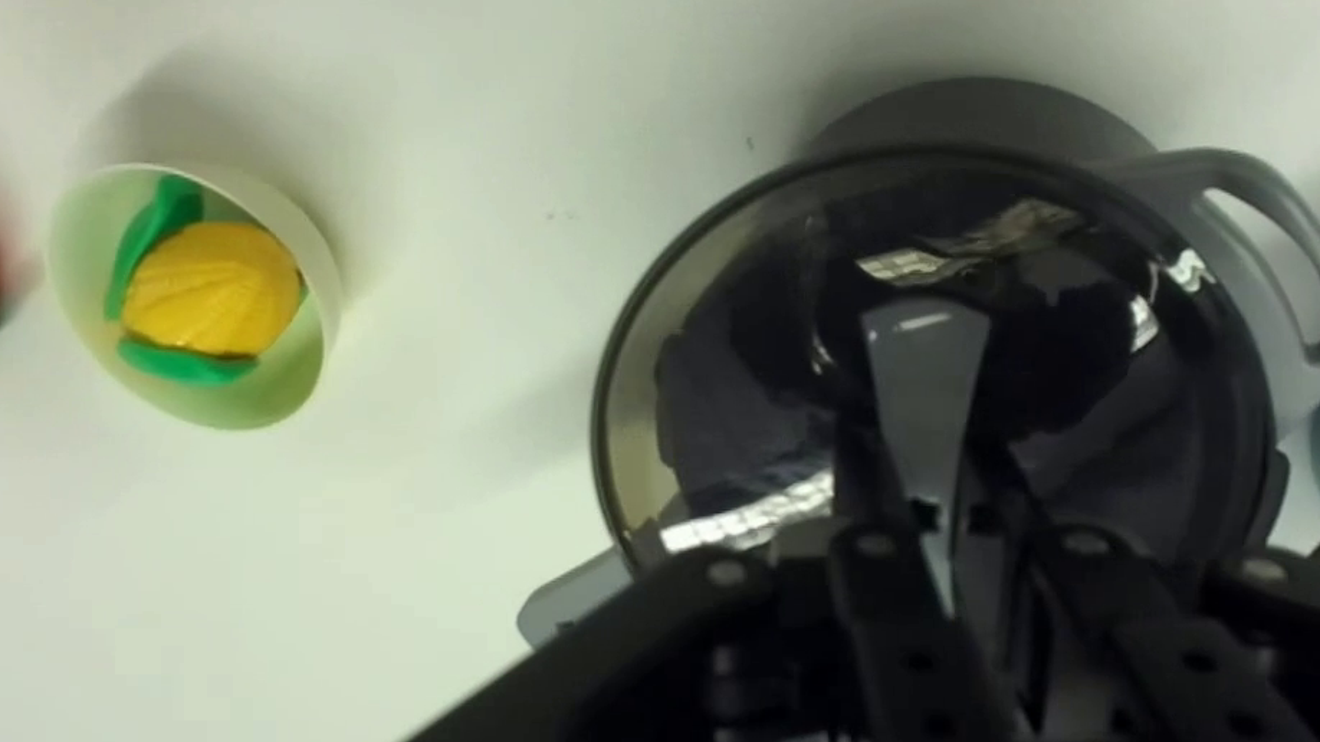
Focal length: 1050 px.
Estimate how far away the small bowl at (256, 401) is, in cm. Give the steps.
Real span ≈ 8.0 cm
Opposite edges: (50, 229), (330, 345)
Apparent span = √((330 - 50)² + (345 - 229)²) = 303 px
Depth = focal length × real span / apparent span = 1050 × 8.0 / 303 = 27.7 cm
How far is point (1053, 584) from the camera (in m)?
0.120
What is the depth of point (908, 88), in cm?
24.2
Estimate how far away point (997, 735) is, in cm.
8.9
